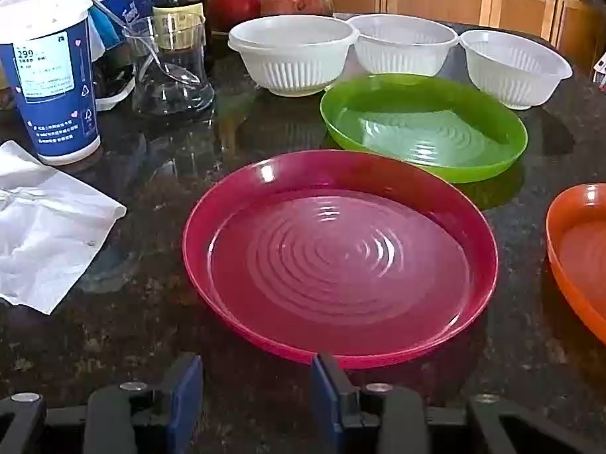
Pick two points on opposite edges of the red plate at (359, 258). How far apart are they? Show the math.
True span ≈ 19.9 cm
Opposite edges: (182, 241), (496, 275)
Span in the image = sqrt((496 - 182)^2 + (275 - 241)^2) = 316 px
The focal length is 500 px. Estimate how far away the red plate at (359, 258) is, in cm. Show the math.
Depth = focal length * true span / span in the image = 500 * 19.9 / 316 = 31.5 cm
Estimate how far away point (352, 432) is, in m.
0.10
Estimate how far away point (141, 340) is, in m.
0.28
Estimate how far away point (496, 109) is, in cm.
43.9
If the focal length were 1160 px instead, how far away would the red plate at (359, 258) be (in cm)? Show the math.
Depth = focal length * true span / span in the image = 1160 * 19.9 / 316 = 73.1 cm
